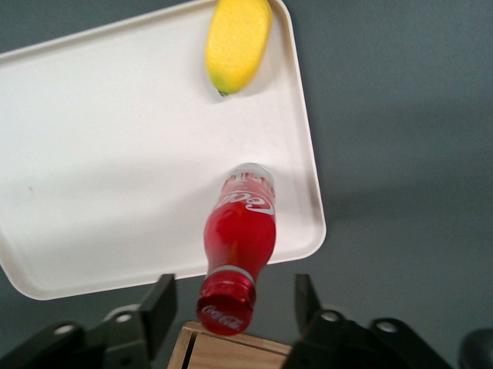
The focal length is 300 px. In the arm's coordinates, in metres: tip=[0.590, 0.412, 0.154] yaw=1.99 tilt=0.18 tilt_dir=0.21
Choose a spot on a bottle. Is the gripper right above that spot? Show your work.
Bottle: at (240, 224)
Where the gripper would land: (231, 286)
Gap right in the picture ≈ 0.003 m
Gap up in the picture ≈ 0.017 m
Picture right, in the arm's axes = (cos(yaw), sin(yaw)) = (cos(1.99), sin(1.99)) = (-0.407, 0.913)
Picture up, in the arm's axes = (-sin(yaw), cos(yaw)) = (-0.913, -0.407)
Move = gap right · picture right + gap up · picture up = 0.003 · (-0.407, 0.913) + 0.017 · (-0.913, -0.407) = (-0.017, -0.004) m
Target = tip + move = (0.590, 0.412) + (-0.017, -0.004) = (0.573, 0.408) m
Distance to move = √((-0.017)² + (-0.004)²) = 0.017 m
Lined up (within 0.02 m)? 0.017 < 0.02, so yes
